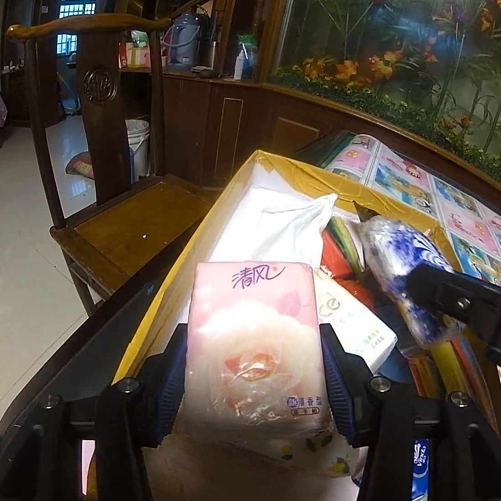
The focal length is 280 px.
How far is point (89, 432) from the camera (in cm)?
6.1
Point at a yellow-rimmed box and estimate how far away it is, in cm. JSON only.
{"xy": [183, 263], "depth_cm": 15.2}
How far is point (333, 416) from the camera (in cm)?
8.3
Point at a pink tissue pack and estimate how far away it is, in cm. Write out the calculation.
Pixel: (256, 350)
Edge pixels: (186, 353), (321, 348)
Span in pixels = √((321 - 186)² + (353 - 348)²) = 135 px
Real span ≈ 5.1 cm
Depth = focal length · real span / span in pixels = 280 · 5.1 / 135 = 10.6 cm
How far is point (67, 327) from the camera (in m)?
0.90
